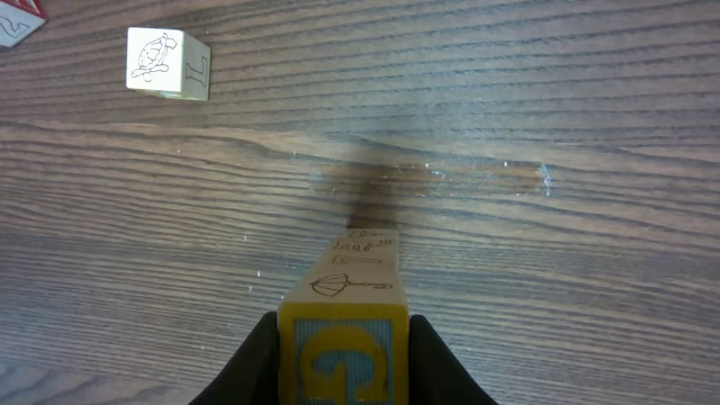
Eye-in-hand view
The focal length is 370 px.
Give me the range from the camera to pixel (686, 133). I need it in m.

0.184 metres.

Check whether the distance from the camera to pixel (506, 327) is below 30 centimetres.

Yep.

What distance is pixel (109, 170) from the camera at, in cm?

22.3 centimetres.

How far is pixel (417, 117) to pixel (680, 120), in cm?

13.2 centimetres.

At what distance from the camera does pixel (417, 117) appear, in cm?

19.9 centimetres.

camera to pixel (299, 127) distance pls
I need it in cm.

20.7 centimetres.

